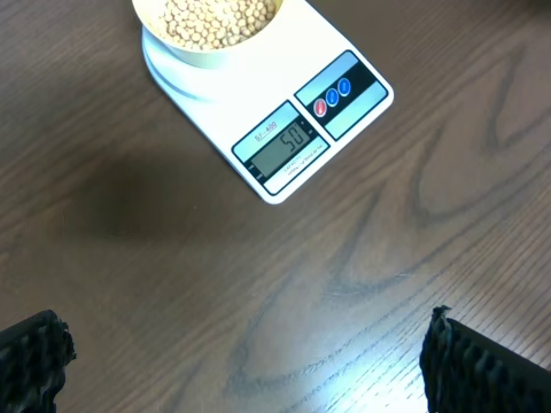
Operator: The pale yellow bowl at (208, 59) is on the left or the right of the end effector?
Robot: left
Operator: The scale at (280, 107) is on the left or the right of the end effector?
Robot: right
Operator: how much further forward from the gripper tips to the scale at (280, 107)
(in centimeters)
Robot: 25.5 cm
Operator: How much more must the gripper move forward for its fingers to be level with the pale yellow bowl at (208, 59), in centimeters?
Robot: 23.0 cm
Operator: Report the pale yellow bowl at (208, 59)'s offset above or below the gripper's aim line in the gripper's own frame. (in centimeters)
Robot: up 4.9 cm
